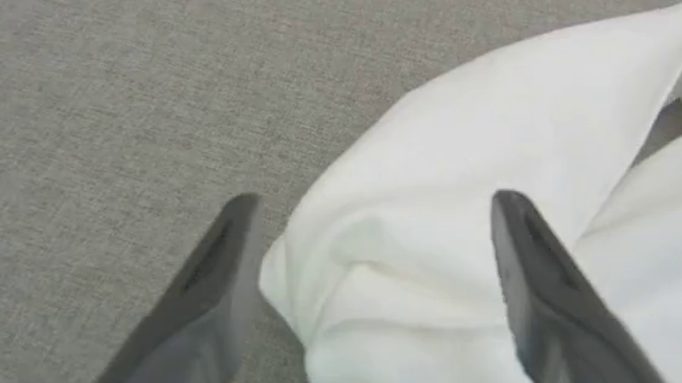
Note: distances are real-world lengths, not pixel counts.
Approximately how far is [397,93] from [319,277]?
3.50 inches

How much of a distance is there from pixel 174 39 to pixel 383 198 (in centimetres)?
11.9

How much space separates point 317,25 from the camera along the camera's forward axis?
23.4cm

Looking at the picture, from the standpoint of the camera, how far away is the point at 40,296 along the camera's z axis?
163 millimetres

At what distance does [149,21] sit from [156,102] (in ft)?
0.15

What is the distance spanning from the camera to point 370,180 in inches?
6.29

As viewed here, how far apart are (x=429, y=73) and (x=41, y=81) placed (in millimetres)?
140

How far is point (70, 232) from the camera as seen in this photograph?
0.17m

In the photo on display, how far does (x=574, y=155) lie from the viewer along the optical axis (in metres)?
0.18

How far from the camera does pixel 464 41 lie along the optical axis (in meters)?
0.23

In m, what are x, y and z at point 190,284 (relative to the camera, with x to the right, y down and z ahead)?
(-0.022, 0.014, 0.090)

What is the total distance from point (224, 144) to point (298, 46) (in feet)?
0.18

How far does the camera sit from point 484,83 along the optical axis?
187mm

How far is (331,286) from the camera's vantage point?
0.15 meters

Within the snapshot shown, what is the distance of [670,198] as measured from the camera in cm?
18.1

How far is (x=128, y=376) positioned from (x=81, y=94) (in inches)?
6.24

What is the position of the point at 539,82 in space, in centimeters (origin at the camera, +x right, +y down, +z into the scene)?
(6.4, -3.5, 18.7)

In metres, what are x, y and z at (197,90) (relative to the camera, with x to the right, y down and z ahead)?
(-0.050, -0.036, 0.209)
